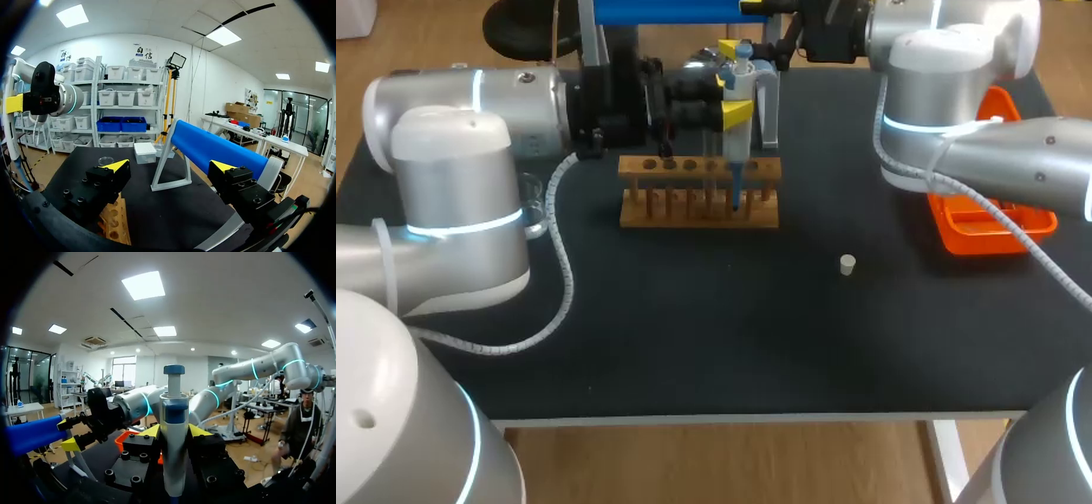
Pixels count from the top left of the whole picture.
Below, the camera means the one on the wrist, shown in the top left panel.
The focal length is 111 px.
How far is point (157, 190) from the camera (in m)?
0.356
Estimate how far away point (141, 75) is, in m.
1.685
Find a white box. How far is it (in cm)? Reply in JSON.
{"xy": [145, 153], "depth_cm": 52.4}
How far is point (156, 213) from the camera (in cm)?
25.2
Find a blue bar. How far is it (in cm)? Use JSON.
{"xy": [220, 150], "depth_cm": 16.1}
